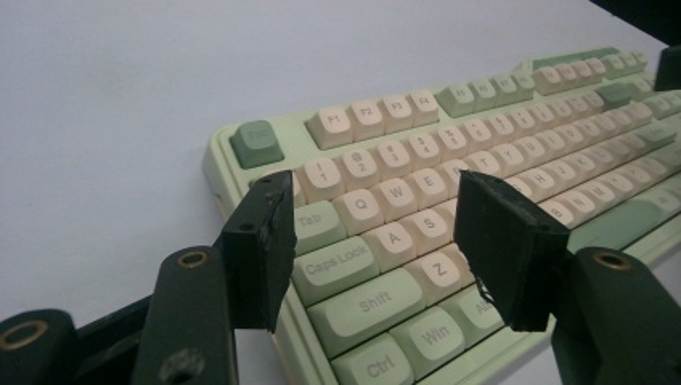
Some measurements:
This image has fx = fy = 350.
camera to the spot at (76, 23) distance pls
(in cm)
Approximately 24.3 centimeters
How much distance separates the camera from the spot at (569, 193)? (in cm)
Approximately 17.8 centimeters
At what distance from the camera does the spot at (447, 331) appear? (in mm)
Approximately 121 millimeters
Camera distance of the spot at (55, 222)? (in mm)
Approximately 151 millimeters
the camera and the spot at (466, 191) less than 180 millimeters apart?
Yes
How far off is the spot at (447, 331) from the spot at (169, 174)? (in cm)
Approximately 14.9 centimeters
